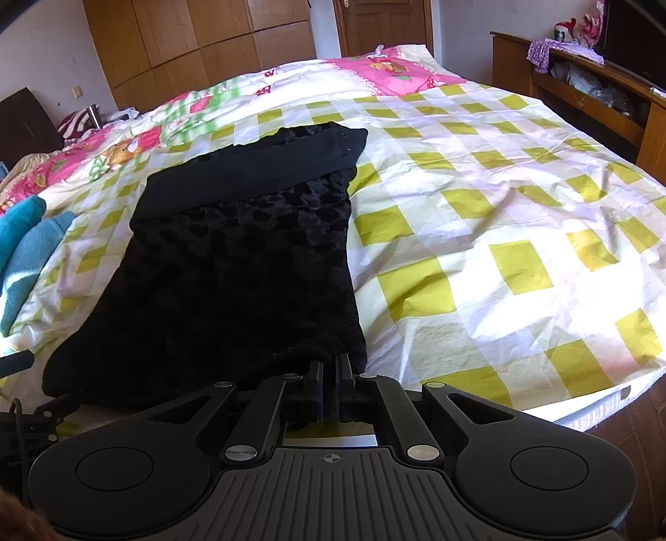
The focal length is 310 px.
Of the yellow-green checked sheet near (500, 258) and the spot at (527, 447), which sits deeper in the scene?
The yellow-green checked sheet near (500, 258)

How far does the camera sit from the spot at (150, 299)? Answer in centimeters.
Around 27.9 centimeters

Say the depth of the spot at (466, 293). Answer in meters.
Around 0.231 meters

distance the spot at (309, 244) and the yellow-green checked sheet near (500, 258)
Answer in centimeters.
Around 17.8 centimeters

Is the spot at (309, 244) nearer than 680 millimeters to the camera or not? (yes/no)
Yes

